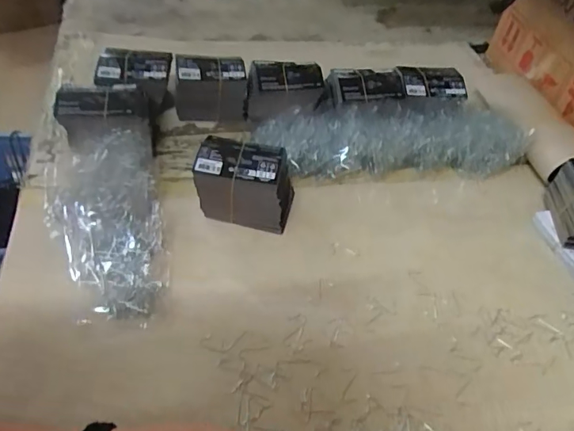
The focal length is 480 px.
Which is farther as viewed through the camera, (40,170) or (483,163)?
(483,163)

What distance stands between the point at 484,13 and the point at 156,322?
0.988 metres

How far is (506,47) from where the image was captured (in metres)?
0.898

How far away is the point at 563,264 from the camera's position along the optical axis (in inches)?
23.07

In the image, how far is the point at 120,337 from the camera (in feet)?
1.539

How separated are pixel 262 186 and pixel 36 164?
0.303 meters

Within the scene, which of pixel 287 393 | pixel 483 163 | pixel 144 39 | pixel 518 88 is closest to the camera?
pixel 287 393

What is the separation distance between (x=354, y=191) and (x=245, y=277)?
20.8cm

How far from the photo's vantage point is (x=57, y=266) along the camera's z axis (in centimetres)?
51.5

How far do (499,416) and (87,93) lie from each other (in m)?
0.593

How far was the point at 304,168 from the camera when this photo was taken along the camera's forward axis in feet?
2.069

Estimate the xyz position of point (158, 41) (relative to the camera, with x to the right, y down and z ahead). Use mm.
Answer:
(-226, -306, 839)

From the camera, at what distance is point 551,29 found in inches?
30.76

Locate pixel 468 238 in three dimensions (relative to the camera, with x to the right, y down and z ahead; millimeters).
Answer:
(230, 30, 605)

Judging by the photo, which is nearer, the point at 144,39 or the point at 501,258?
the point at 501,258

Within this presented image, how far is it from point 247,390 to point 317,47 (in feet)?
2.212

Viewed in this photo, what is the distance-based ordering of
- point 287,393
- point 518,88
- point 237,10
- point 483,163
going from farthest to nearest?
point 237,10 > point 518,88 > point 483,163 > point 287,393

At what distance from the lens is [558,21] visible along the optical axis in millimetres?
763

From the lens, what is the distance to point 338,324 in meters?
0.502

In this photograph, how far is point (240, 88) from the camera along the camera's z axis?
27.00 inches

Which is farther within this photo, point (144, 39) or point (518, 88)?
point (144, 39)

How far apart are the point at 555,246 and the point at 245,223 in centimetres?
39.0

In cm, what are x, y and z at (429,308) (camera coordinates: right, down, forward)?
(15.8, 10.3, 52.9)
